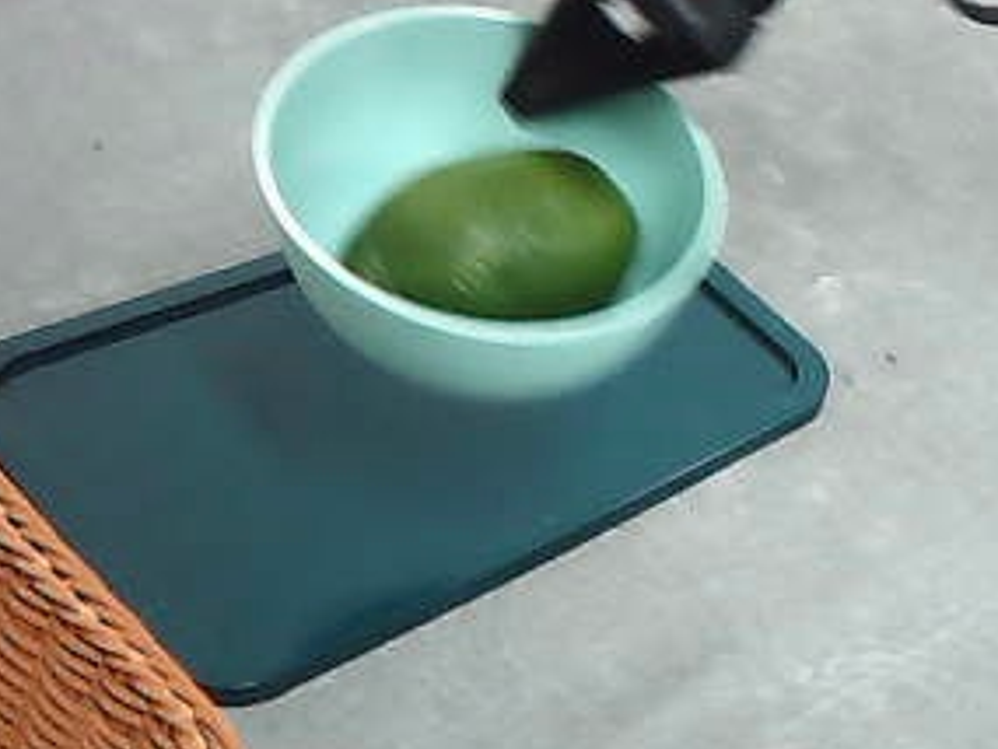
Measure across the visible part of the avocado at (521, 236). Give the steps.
Actual size ≈ 9.0 cm
Opposite edges: (355, 236), (639, 236)
Size in the image = 639 − 355 = 284 px
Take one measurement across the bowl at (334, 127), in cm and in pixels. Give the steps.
Actual size ≈ 13.7 cm
Opposite edges: (263, 90), (676, 312)
Size in the image = √((676 − 263)² + (312 − 90)²) = 469 px
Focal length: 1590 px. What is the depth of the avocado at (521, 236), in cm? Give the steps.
Distance from the camera = focal length × actual size / size in the image = 1590 × 9.0 / 284 = 50.4 cm
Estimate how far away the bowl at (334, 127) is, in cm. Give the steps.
Distance from the camera = focal length × actual size / size in the image = 1590 × 13.7 / 469 = 46.4 cm
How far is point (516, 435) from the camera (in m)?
0.540
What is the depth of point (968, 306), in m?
0.644
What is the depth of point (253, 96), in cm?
63.9
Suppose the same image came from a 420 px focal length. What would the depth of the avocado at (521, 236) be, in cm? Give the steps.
Distance from the camera = focal length × actual size / size in the image = 420 × 9.0 / 284 = 13.3 cm
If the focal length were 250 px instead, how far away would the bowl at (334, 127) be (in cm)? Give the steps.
Distance from the camera = focal length × actual size / size in the image = 250 × 13.7 / 469 = 7.3 cm
